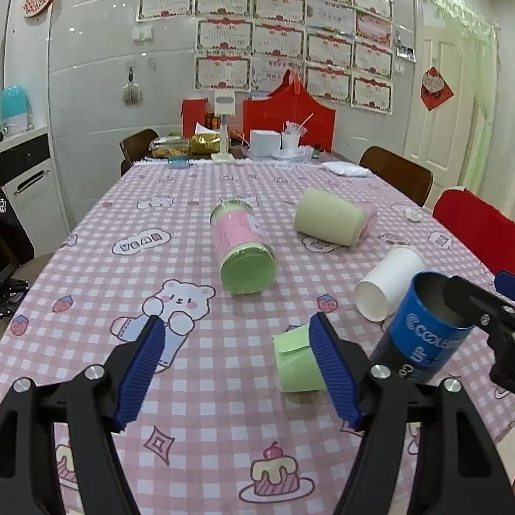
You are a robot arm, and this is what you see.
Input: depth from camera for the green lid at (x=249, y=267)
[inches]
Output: 11.7 in.
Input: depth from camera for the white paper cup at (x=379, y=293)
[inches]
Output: 10.2 in.
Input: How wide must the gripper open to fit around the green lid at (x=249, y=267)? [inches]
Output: 2.5 in.
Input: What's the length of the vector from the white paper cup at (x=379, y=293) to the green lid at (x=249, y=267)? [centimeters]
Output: 14.9 cm.
